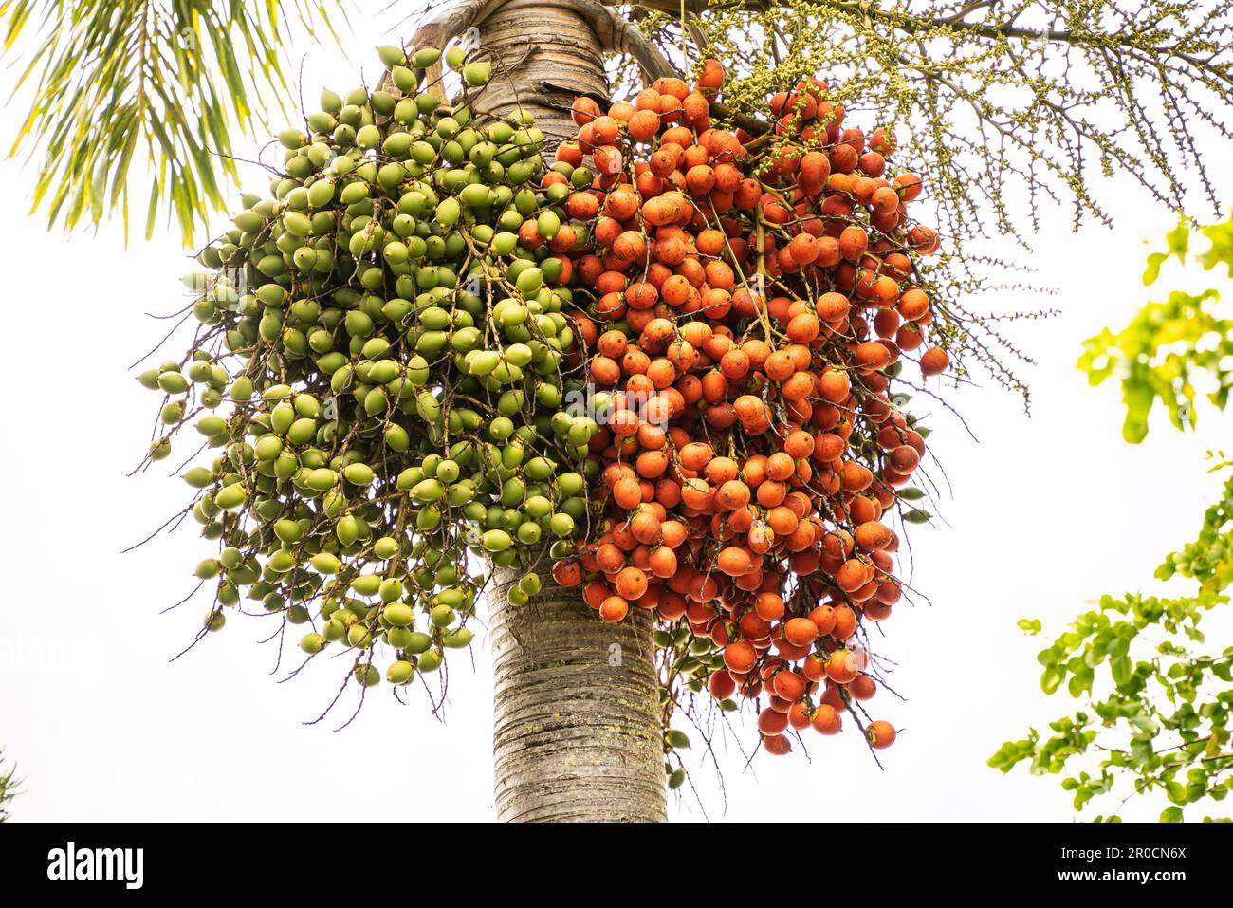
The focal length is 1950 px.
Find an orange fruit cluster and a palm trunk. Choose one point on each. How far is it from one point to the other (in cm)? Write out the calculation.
Orange fruit cluster: pixel (752, 387), depth ≈ 203.8 cm
Palm trunk: pixel (574, 712), depth ≈ 205.6 cm
Offset in the image plane ≈ 39.0 cm
Depth offset = 205.6 - 203.8 = 1.8 cm
Total distance = sqrt(offset in the image plane^2 + depth offset^2) = sqrt(39.0^2 + 1.8^2) = 39.0 cm
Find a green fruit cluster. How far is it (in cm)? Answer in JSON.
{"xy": [385, 378], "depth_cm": 195.4}
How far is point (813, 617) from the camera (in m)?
2.057
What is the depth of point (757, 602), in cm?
206.3
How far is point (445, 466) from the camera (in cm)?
191.5
